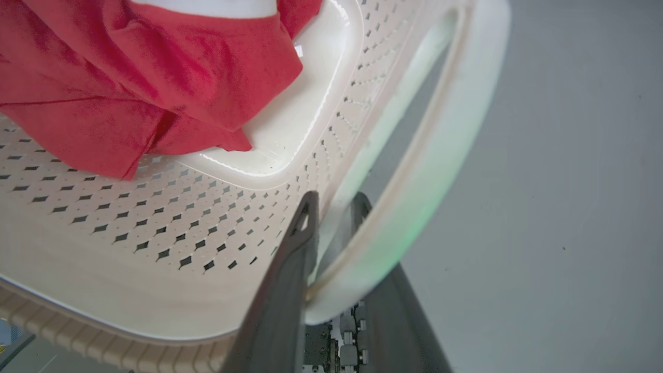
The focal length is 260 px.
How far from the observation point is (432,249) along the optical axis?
0.400m

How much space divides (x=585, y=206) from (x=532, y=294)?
0.164 m

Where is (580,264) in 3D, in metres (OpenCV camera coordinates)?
(0.409, 0.133, 0.401)

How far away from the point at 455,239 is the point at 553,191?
17.1 cm

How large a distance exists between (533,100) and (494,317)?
1.156 ft

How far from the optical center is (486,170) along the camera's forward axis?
15.04 inches

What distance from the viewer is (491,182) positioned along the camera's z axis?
0.386m

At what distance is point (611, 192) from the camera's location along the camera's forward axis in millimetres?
388

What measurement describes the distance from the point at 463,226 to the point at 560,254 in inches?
6.75

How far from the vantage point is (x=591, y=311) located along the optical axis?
1.358 feet

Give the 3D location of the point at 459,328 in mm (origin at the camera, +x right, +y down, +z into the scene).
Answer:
(219, 246, 427)

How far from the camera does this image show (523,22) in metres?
0.342

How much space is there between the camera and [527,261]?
405mm

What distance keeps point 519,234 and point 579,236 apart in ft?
0.335

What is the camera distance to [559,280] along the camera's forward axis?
40.6cm

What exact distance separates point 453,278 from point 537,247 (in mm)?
142

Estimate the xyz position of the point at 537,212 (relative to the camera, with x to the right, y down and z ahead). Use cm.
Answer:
(32.6, 4.6, 39.4)

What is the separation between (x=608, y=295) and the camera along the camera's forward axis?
0.407 metres
